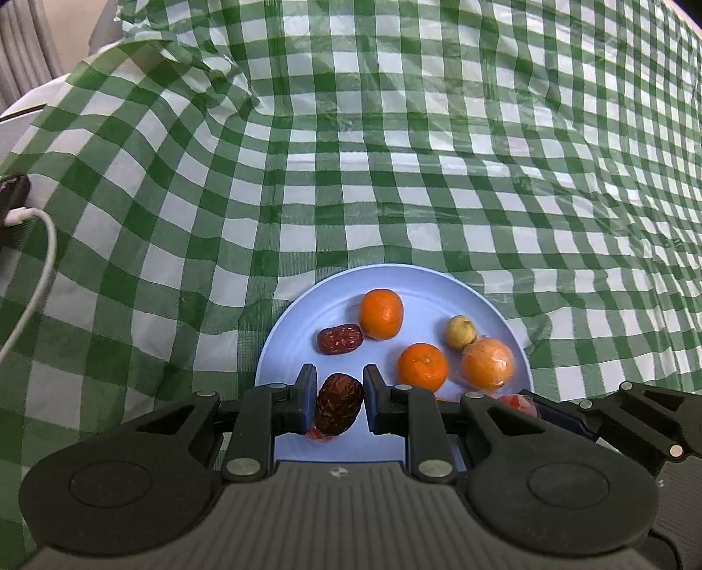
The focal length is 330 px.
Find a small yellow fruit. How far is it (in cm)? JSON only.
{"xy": [460, 332], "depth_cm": 23.1}
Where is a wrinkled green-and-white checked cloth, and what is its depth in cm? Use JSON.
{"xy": [394, 176], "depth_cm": 35.1}
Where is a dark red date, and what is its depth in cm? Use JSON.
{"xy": [339, 411], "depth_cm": 12.4}
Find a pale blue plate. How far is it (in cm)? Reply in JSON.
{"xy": [299, 324], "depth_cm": 23.5}
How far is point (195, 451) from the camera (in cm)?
6.7
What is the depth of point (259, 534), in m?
0.041
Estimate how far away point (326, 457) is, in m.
0.196
